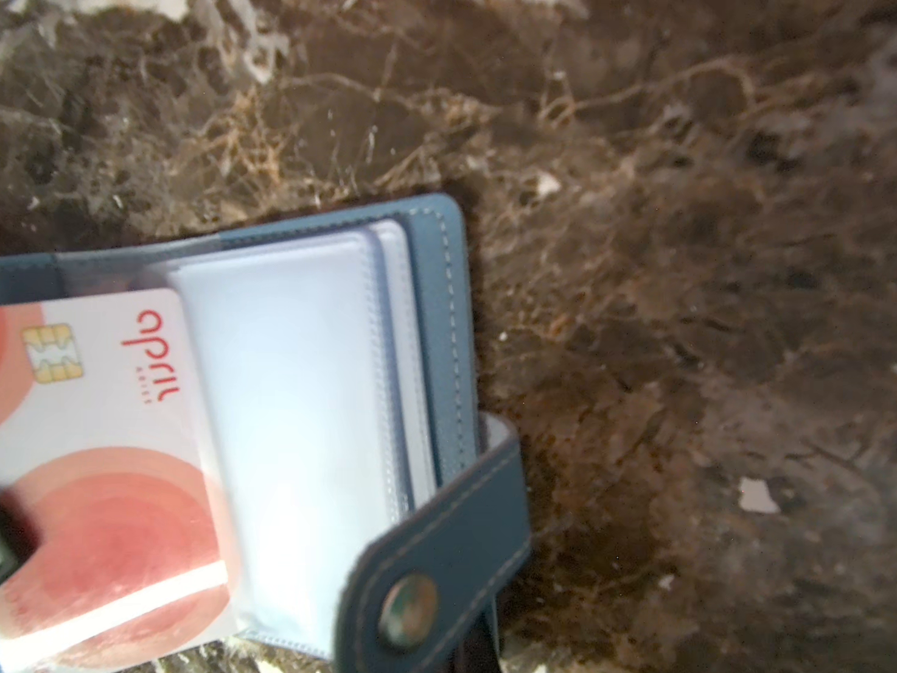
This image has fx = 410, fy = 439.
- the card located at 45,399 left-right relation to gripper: left
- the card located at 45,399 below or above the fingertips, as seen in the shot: above
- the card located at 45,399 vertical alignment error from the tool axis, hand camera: 4.4 centimetres up
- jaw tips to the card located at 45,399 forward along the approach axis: 1.8 centimetres
